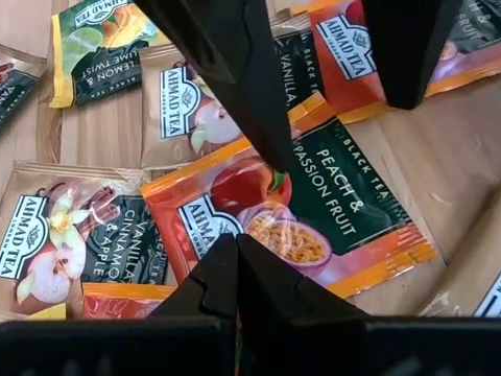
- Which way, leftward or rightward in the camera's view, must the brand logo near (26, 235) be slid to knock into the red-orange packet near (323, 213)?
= rightward
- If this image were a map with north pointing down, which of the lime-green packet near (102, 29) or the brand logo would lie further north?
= the brand logo
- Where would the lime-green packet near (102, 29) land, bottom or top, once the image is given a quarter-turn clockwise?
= top
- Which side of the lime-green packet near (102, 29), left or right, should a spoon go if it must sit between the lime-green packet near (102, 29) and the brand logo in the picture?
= left
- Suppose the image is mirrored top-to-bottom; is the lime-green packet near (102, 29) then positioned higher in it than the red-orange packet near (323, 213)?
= no
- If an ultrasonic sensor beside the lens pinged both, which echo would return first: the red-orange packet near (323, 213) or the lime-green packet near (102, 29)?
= the red-orange packet
